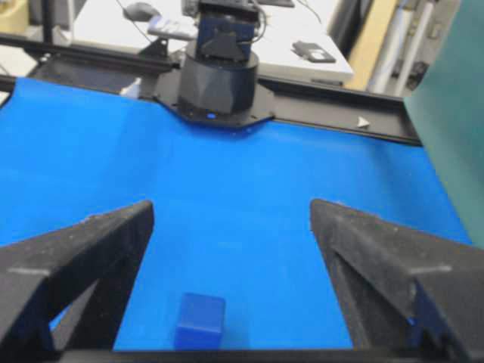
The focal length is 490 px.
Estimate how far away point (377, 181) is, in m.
0.732
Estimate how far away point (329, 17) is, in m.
2.260
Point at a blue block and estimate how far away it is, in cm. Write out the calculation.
Pixel: (200, 321)
Opposite edges: (178, 320), (223, 326)
Size in pixels = √((223 - 178)² + (326 - 320)²) = 45 px
Actual size ≈ 3.9 cm
Depth = focal length × actual size / size in pixels = 490 × 3.9 / 45 = 42.5 cm
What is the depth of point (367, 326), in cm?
11.9
